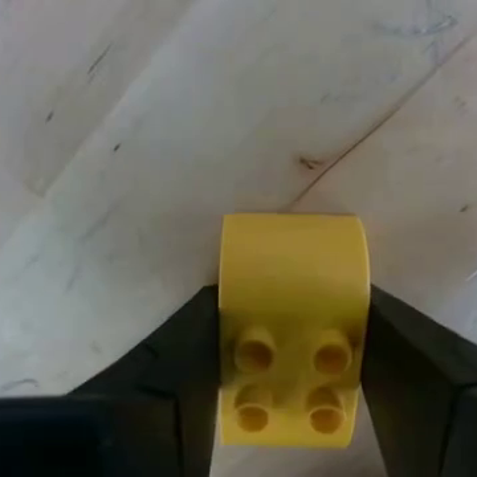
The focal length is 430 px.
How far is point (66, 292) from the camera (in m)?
0.109
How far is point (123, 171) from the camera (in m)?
0.098
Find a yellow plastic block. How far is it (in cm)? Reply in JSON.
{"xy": [296, 277], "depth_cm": 9.1}
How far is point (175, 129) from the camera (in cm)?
9.5
